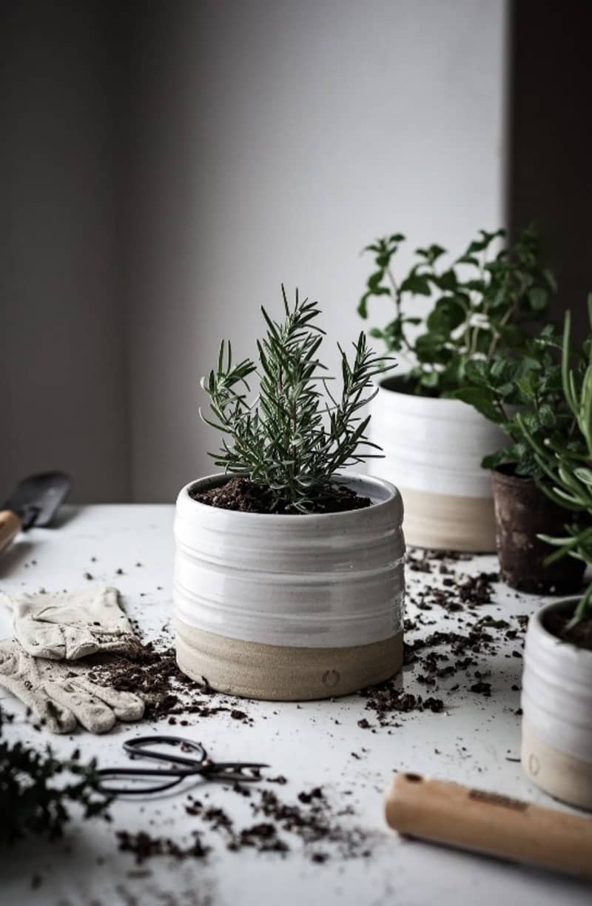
**What's the distance from my viewpoint to the black scissors?**
Its depth is about 41.6 in.

**Quick one: depth of the surface at (x=319, y=620)?**
Depth: 44.7 in.

**How far away from the viewer does the surface at (x=212, y=592) sit?**
About 45.2 in from the camera.

**If I'm looking through this camera, how far away is the surface at (x=231, y=622)?**
Its depth is about 45.0 in.

**camera to the surface at (x=246, y=581) distance pls**
44.6 in.

**How far would I have to move to get from the black scissors at pixel (x=177, y=767) to the surface at (x=231, y=622) in a straight line?**
Somewhere around 4.8 in.

